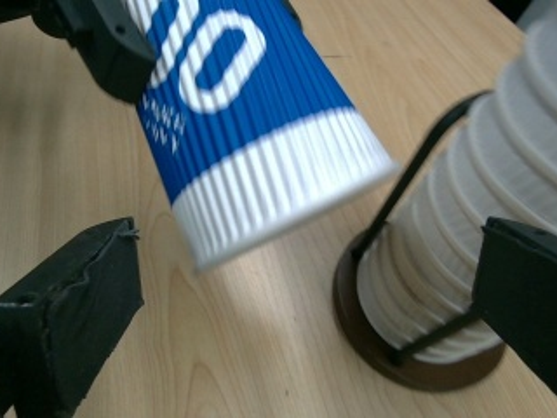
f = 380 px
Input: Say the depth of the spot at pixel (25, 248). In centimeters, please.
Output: 21.8 centimeters
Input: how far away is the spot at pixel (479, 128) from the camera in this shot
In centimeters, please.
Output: 12.8 centimeters
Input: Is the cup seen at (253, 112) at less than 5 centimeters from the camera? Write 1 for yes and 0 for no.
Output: 0
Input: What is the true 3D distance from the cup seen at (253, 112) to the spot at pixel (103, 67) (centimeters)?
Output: 4.8 centimeters
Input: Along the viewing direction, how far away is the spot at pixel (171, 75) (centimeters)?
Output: 10.9 centimeters
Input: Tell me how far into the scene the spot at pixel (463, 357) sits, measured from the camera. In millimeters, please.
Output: 207 millimeters
